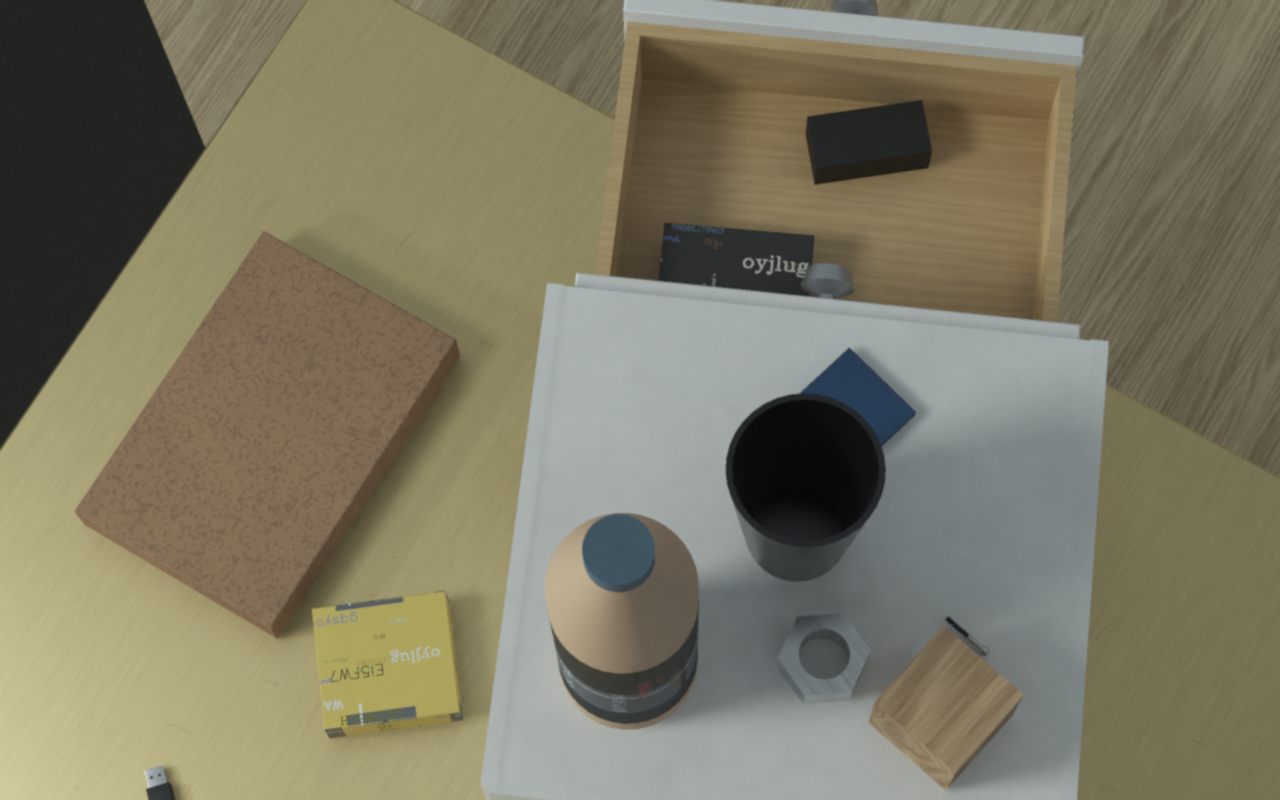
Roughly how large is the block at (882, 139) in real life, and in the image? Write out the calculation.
True size ≈ 6.9 cm
Edge pixels: (808, 150), (928, 133)
Apparent size = √((928 − 808)² + (150 − 133)²) = 121 px
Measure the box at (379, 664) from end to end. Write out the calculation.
True size ≈ 8.7 cm
Edge pixels: (319, 673), (455, 655)
Apparent size = √((455 − 319)² + (673 − 655)²) = 137 px
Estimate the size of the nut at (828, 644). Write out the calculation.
True size ≈ 4.7 cm
Edge pixels: (803, 702), (843, 613)
Apparent size = √((843 − 803)² + (702 − 613)²) = 98 px
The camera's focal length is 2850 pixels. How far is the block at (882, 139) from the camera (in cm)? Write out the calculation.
Depth = focal length × true size / apparent size = 2850 × 6.9 / 121 = 162.5 cm
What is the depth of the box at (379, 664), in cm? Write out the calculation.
Depth = focal length × true size / apparent size = 2850 × 8.7 / 137 = 181.0 cm
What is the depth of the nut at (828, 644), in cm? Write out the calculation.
Depth = focal length × true size / apparent size = 2850 × 4.7 / 98 = 136.7 cm
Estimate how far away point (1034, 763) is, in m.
1.352
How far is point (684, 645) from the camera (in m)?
1.248
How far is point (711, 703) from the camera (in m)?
1.364
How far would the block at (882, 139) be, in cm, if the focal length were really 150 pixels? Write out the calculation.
Depth = focal length × true size / apparent size = 150 × 6.9 / 121 = 8.6 cm
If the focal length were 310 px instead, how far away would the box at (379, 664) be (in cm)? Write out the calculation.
Depth = focal length × true size / apparent size = 310 × 8.7 / 137 = 19.7 cm
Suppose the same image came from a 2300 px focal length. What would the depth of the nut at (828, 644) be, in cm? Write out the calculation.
Depth = focal length × true size / apparent size = 2300 × 4.7 / 98 = 110.3 cm
